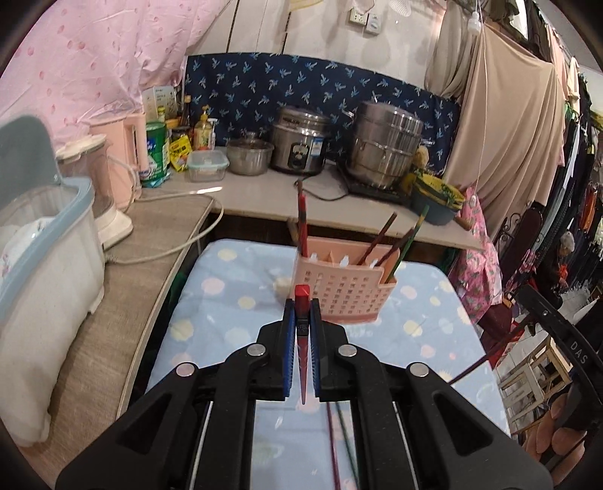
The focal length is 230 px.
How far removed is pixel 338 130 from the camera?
3.449 feet

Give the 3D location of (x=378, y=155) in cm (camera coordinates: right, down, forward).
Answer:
(27.3, -32.2, 76.2)

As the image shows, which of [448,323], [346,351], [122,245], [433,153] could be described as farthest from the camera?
[433,153]

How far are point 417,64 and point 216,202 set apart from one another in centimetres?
128.8

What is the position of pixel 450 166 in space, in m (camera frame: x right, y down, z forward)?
(0.795, -0.415, 1.007)

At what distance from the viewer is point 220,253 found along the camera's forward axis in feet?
1.71

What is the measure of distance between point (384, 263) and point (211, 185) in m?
0.59

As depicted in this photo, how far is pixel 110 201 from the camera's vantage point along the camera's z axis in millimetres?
390

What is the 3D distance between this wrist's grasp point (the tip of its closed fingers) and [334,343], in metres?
0.05

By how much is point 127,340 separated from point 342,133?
1.17m

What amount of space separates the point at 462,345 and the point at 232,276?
0.54 metres

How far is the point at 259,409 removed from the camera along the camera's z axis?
0.883ft

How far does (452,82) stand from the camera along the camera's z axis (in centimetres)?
81.6

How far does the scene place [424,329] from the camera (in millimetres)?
430

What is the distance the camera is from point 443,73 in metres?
0.83

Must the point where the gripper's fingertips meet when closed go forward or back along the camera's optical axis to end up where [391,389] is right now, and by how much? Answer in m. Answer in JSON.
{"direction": "back", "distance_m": 0.072}

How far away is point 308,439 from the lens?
0.24 metres

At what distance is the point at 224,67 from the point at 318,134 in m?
0.60

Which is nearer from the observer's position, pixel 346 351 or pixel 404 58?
pixel 346 351

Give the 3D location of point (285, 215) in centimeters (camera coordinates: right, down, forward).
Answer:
(-4.8, -8.0, 64.6)

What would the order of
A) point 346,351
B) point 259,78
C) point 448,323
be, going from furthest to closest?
point 259,78 > point 448,323 > point 346,351

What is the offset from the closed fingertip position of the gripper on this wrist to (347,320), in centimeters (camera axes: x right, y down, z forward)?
(8.7, 11.1, 29.4)

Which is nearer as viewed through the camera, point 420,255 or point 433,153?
point 420,255

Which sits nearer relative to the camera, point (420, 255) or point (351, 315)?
point (351, 315)

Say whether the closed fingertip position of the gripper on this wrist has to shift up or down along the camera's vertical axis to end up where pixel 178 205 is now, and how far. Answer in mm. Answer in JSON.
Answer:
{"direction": "up", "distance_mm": 137}

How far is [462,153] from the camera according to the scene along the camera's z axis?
0.95m

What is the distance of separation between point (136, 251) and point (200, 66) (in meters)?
0.98
